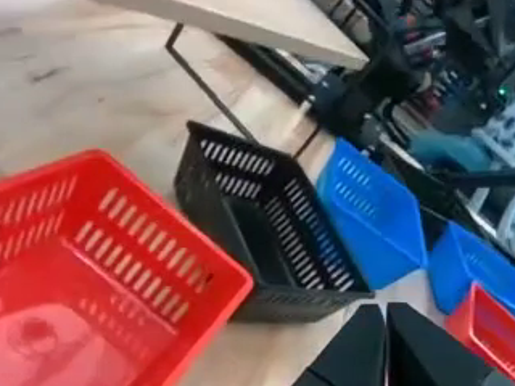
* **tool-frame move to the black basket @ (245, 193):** Left by 3.6 inches, down by 2.6 inches, forward by 13.8 inches
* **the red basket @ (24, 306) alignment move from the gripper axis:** Left by 6.5 inches, down by 2.6 inches
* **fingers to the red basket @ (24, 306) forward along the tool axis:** 5.3 inches
